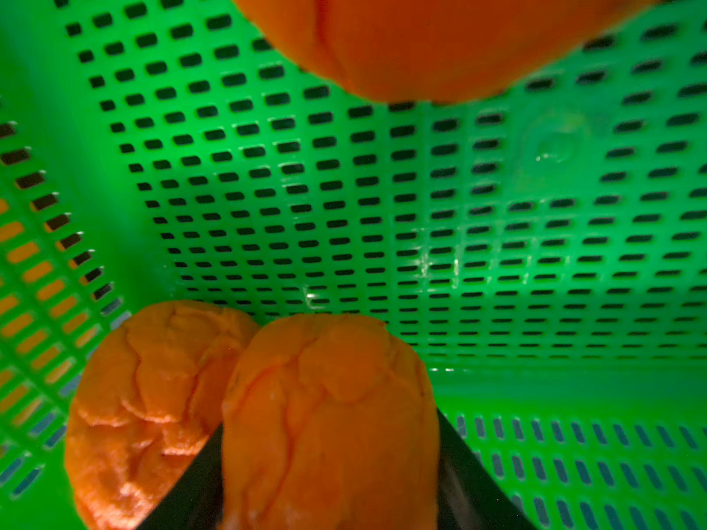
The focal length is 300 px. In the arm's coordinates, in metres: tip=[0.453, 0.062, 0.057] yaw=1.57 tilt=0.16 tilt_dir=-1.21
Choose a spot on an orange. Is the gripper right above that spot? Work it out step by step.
Orange: at (332, 438)
Spot straight below the gripper: (342, 322)
Gap right in the picture ≈ 0.004 m
Gap up in the picture ≈ 0.029 m (measured parallel to the ground, though from here the point appears below the landing spot)
Picture right, in the arm's axes = (cos(yaw), sin(yaw)) = (cos(1.57), sin(1.57)) = (0.001, 1.000)
Picture up, in the arm's axes = (-sin(yaw), cos(yaw)) = (-1.000, 0.001)
Move = gap right × picture right + gap up × picture up = 0.004 × (0.001, 1.000) + 0.029 × (-1.000, 0.001) = (-0.029, 0.004) m
New position = tip + move = (0.453, 0.062) + (-0.029, 0.004) = (0.424, 0.066) m
Distance to move = √((-0.029)² + 0.004²) = 0.029 m
Lined up (within 0.02 m)? 0.029 ≥ 0.02, so no
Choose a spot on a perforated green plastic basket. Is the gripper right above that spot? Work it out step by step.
Perforated green plastic basket: at (132, 164)
Spot straight below the gripper: (342, 322)
Gap right in the picture ≈ -0.079 m
Gap up in the picture ≈ 0.062 m
Picture right, in the arm's axes = (cos(yaw), sin(yaw)) = (cos(1.57), sin(1.57)) = (0.001, 1.000)
Picture up, in the arm's axes = (-sin(yaw), cos(yaw)) = (-1.000, 0.001)
Move = gap right × picture right + gap up × picture up = -0.079 × (0.001, 1.000) + 0.062 × (-1.000, 0.001) = (-0.062, -0.079) m
New position = tip + move = (0.453, 0.062) + (-0.062, -0.079) = (0.391, -0.017) m
Distance to move = √((-0.062)² + (-0.079)²) = 0.100 m
Lined up (within 0.02 m)? 0.100 ≥ 0.02, so no
